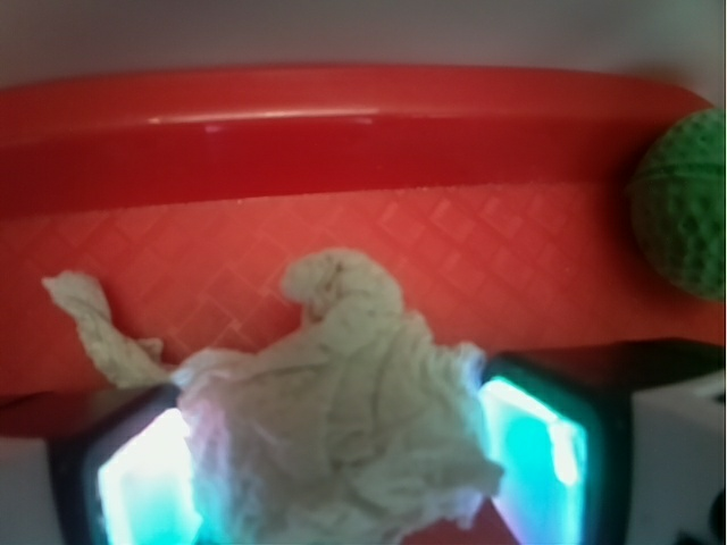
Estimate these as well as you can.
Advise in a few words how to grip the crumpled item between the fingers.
Pinch it gently to avoid tearing.
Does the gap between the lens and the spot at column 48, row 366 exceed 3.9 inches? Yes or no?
No
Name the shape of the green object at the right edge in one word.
Sphere
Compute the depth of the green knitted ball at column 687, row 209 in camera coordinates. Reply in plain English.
The range from the camera to the green knitted ball at column 687, row 209 is 2.4 inches.
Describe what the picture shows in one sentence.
A crumpled whitish tissue or cloth sits between two glowing gripper fingers over a red tray with a woven-pattern floor, with a green textured ball at the right.
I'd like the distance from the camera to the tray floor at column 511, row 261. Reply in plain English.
The picture puts the tray floor at column 511, row 261 at a depth of 3.1 inches.
